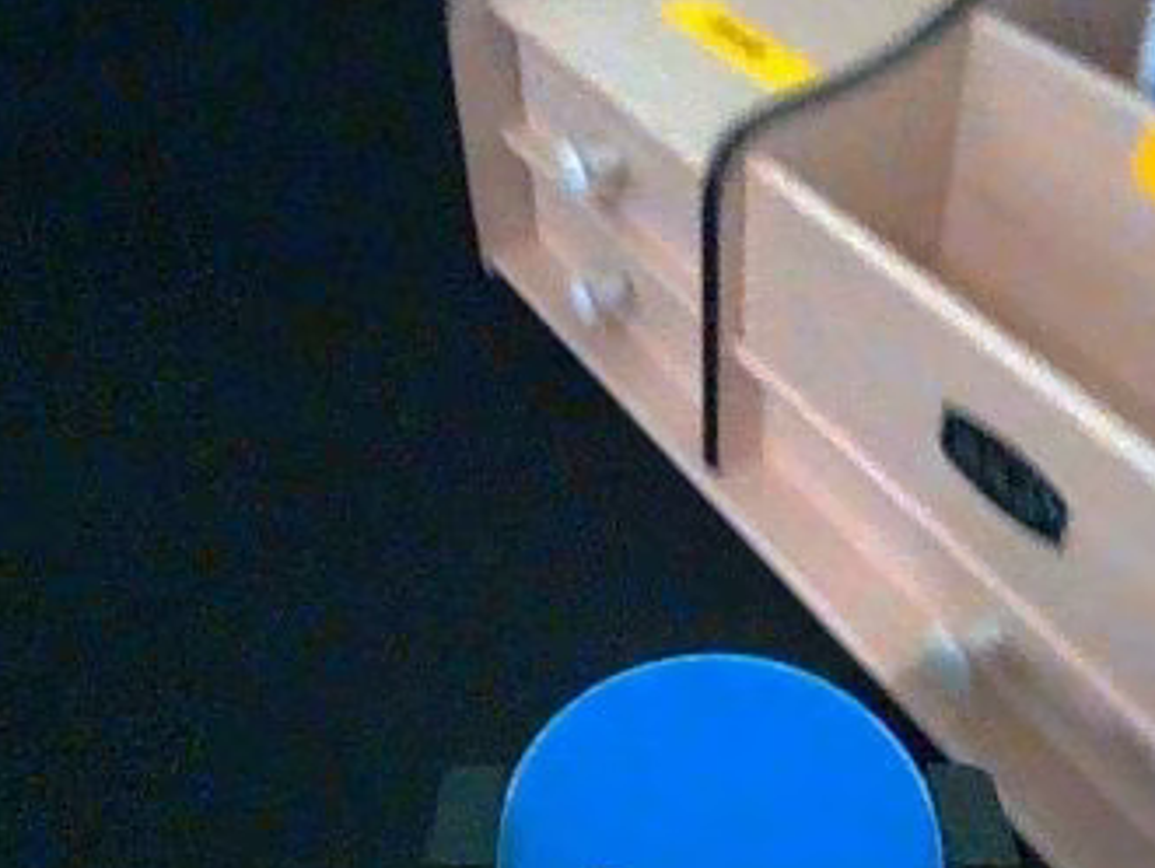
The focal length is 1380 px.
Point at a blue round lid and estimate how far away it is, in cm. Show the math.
Position in the image: (719, 838)
Opposite edges: (502, 861), (939, 861)
Apparent size = 939 − 502 = 437 px
True size ≈ 4.5 cm
Distance from the camera = focal length × true size / apparent size = 1380 × 4.5 / 437 = 14.2 cm
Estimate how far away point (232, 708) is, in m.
0.285
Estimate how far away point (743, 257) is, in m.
0.283
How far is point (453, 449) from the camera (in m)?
0.342
